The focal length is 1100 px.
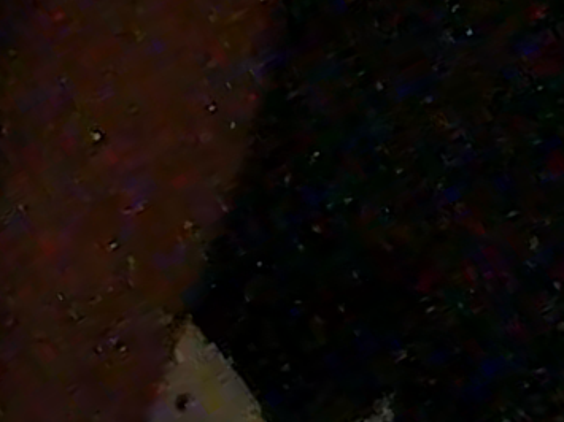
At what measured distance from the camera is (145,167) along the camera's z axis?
486 millimetres

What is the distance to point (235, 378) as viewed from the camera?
0.487 metres

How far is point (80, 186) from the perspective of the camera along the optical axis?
0.477 m

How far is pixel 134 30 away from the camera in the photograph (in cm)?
50.0
